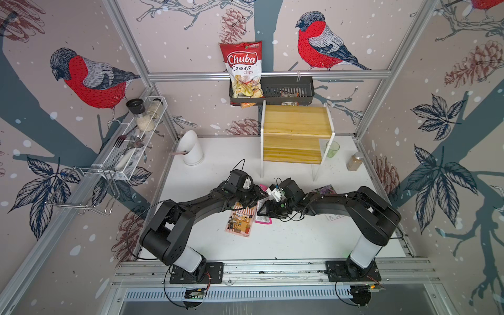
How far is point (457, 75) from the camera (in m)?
0.65
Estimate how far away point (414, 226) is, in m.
0.84
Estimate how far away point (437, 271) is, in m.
0.75
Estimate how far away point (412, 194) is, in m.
0.85
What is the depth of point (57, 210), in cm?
53.8
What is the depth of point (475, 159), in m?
0.64
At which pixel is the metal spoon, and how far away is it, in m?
(138, 143), 0.719 m
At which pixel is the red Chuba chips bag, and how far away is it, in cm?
(243, 60), 83.0 cm
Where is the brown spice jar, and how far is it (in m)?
(355, 161), 0.999 m
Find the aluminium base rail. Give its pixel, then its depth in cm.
(252, 280), 73.6 cm
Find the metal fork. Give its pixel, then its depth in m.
(120, 140), 0.717 m
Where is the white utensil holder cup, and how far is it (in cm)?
(188, 141), 106.0 cm
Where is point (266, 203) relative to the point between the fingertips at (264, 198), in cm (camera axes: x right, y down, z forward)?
0.2, 0.5, -7.0
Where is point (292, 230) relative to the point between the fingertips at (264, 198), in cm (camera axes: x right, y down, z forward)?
12.1, 14.2, -1.7
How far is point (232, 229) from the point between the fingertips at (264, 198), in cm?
20.0
